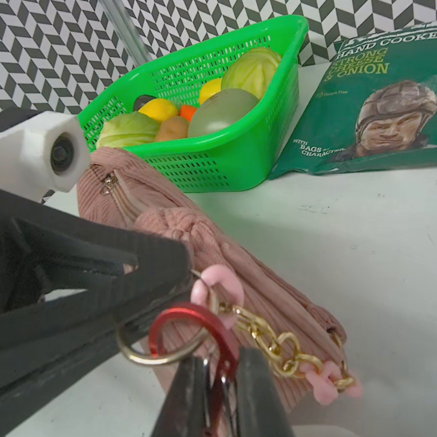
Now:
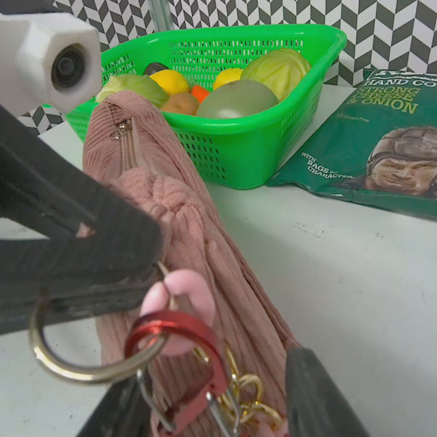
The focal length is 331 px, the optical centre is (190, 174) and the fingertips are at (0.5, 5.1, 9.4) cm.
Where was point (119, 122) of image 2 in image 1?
[104, 177]
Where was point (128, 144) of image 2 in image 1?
[119, 194]
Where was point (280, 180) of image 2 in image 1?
[280, 171]
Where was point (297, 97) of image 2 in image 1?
[274, 91]
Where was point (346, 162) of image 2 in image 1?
[335, 137]
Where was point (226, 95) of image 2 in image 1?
[210, 110]
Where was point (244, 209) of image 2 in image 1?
[253, 207]
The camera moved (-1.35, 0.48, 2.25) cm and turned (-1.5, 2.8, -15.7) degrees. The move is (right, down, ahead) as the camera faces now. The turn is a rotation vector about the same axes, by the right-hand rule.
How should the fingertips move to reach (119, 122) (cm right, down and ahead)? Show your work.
Match in image 1: (104, 177)
Lens distortion: small, but non-square pixels can throw off triangulation
Depth: about 19.3 cm
Right of the camera: about -4.1 cm
Down from the camera: about -2.8 cm
Offset = (right, down, depth) - fingertips = (-4.1, -2.8, 19.3) - (0.5, 5.1, 9.4) = (-4.6, -7.9, 9.9) cm
If I closed now, would that point be between the fingertips? no
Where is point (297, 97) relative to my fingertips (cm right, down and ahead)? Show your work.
Match in image 1: (274, 91)
Lens distortion: small, but non-square pixels can throw off triangulation
Depth: about 29.2 cm
Right of the camera: about 9.4 cm
Down from the camera: about -6.4 cm
Offset = (right, down, depth) - fingertips = (9.4, -6.4, 29.2) - (0.5, 5.1, 9.4) = (8.9, -11.5, 19.8) cm
If I closed now, would that point be between the fingertips? no
